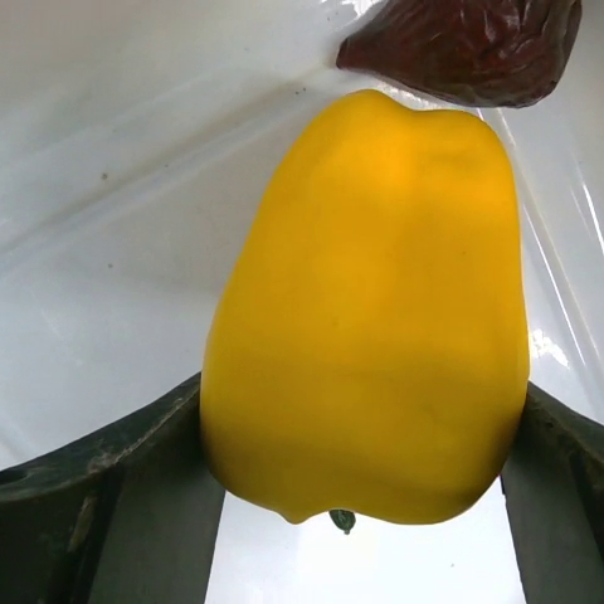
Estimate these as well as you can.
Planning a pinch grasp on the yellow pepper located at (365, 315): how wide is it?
60mm
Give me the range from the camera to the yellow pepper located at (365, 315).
99mm
